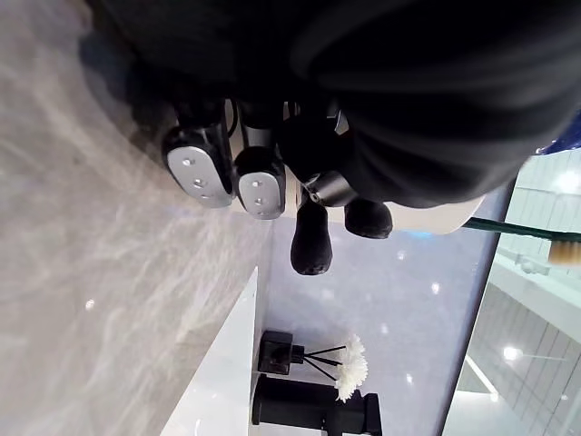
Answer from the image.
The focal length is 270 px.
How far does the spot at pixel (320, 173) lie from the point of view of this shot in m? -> 0.087
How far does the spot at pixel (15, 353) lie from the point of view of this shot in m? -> 0.064
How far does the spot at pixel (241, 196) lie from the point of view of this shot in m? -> 0.101
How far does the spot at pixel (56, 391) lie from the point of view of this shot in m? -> 0.077
